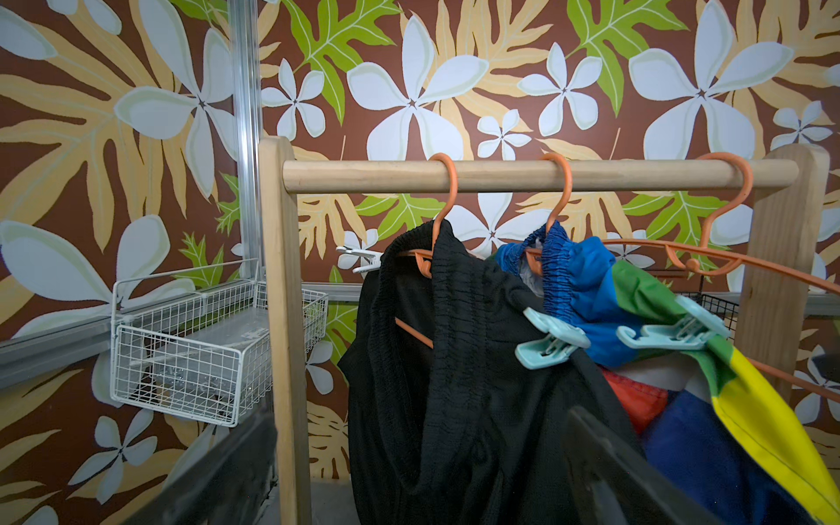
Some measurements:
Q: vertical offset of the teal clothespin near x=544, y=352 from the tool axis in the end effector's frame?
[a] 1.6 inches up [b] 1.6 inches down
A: b
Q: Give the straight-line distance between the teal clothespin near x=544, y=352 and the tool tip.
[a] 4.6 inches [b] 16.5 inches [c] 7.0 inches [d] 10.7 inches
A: a
